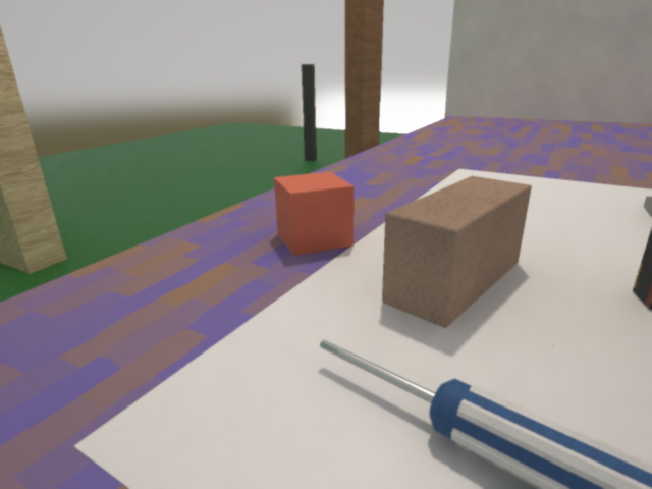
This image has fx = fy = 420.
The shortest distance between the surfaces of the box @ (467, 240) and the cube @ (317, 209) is 0.06 metres.
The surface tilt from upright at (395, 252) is 0 degrees.
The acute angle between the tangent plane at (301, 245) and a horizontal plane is 90 degrees.
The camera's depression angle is 23 degrees.
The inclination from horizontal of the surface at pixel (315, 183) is 0 degrees.
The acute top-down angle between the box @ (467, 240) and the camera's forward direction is 42 degrees.
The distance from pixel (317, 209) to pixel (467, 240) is 0.11 metres.
